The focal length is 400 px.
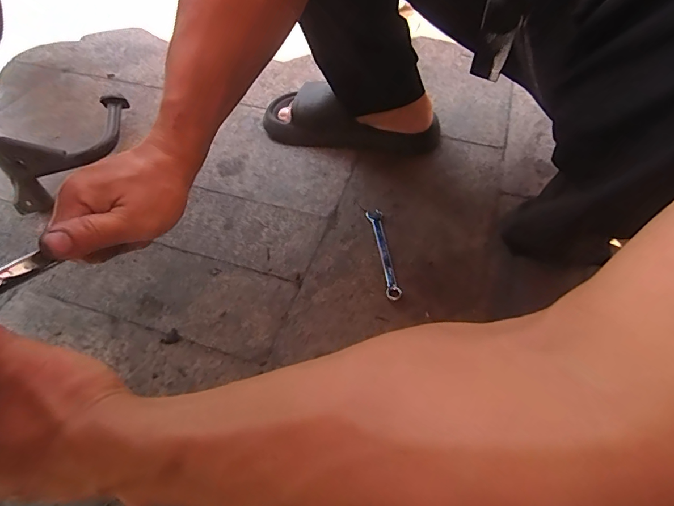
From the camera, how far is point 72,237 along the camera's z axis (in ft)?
0.824

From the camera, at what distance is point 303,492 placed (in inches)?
5.84

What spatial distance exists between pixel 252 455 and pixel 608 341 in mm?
130

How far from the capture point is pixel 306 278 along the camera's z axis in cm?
46.6

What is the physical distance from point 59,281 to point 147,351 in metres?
0.154

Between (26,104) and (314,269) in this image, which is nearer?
(314,269)

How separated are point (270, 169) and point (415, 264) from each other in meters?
0.250

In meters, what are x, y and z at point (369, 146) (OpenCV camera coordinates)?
(0.049, -0.160, 0.605)

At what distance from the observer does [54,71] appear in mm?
718

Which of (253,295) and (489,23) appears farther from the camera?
(253,295)

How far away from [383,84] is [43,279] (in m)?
0.481

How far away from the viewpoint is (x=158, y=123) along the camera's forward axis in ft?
0.952

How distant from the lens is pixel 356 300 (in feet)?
1.469

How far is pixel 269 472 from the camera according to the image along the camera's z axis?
154 mm

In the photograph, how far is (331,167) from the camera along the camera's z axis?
58.0 cm

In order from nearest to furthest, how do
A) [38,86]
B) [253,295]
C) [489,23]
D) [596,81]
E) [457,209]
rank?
[596,81]
[489,23]
[253,295]
[457,209]
[38,86]

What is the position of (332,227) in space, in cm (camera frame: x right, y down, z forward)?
(-0.6, -3.3, 51.4)

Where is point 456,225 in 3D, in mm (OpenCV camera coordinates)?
(152, -35, 512)

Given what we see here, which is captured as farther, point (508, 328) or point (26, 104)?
point (26, 104)

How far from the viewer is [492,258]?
1.552 ft

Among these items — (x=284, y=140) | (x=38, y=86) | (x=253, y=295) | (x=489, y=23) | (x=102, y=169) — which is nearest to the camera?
(x=102, y=169)

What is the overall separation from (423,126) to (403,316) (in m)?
0.292

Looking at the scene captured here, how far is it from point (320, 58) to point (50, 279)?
421mm
